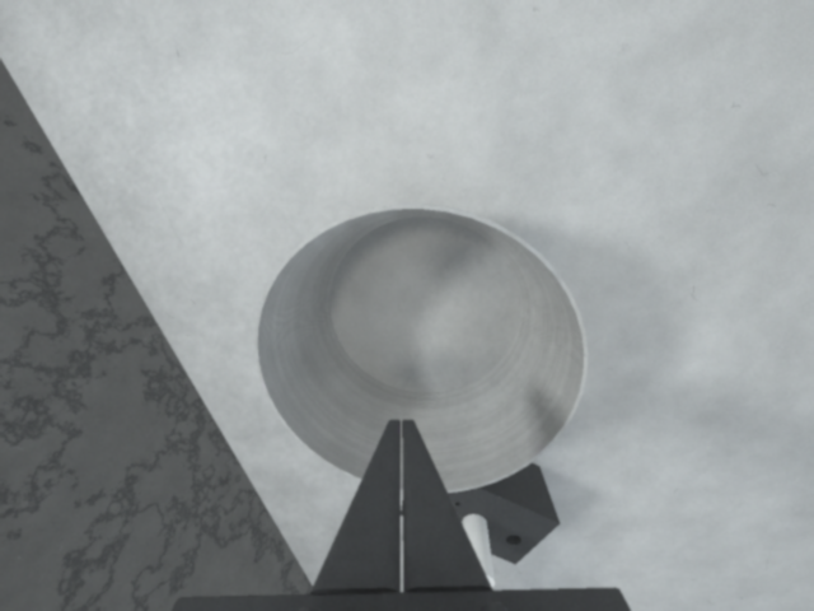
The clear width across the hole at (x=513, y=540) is 1.1 cm.
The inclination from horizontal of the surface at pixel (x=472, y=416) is 81°.
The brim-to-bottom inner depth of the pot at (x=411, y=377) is 7.3 cm.
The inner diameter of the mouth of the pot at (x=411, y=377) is 14.7 cm.
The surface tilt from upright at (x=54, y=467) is 0°.
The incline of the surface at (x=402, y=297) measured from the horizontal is 0°.
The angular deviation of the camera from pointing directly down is 22°.
